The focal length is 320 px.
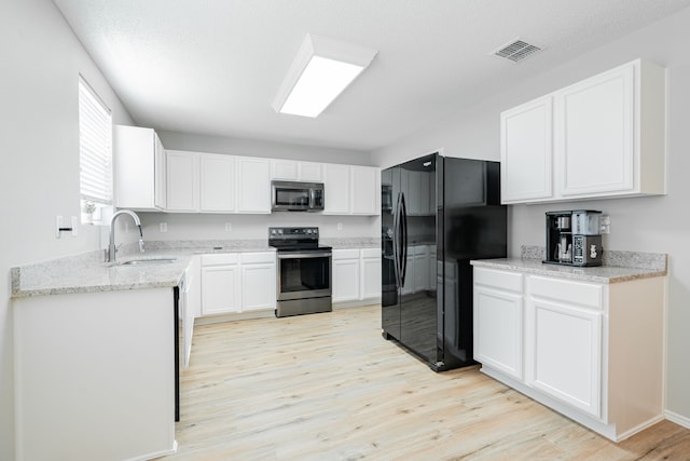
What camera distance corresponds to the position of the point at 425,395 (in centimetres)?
232

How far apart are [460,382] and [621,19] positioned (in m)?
2.69

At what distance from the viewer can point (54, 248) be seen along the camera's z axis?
1.90 m

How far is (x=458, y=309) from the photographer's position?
2.74 metres

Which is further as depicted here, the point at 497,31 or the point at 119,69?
the point at 119,69

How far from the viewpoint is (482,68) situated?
104 inches

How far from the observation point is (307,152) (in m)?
5.20

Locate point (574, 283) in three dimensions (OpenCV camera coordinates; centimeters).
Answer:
(138, 32, 195)

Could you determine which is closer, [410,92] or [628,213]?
[628,213]

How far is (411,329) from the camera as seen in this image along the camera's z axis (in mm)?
3037

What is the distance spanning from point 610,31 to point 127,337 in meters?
3.49

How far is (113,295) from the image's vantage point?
163 centimetres

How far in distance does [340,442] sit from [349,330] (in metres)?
1.92

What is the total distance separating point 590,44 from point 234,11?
8.07 feet

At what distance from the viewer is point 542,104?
238cm

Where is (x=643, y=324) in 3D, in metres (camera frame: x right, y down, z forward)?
(1.79, 0.56, 1.95)

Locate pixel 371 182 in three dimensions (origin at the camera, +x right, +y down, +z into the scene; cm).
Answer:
(43, -77, 526)

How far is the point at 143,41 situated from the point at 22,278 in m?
1.69

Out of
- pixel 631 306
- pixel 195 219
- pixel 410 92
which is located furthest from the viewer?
pixel 195 219

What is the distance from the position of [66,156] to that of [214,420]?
1920mm

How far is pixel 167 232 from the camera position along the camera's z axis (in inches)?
172

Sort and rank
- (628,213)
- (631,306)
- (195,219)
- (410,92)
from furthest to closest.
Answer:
1. (195,219)
2. (410,92)
3. (628,213)
4. (631,306)

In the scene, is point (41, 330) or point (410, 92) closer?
point (41, 330)
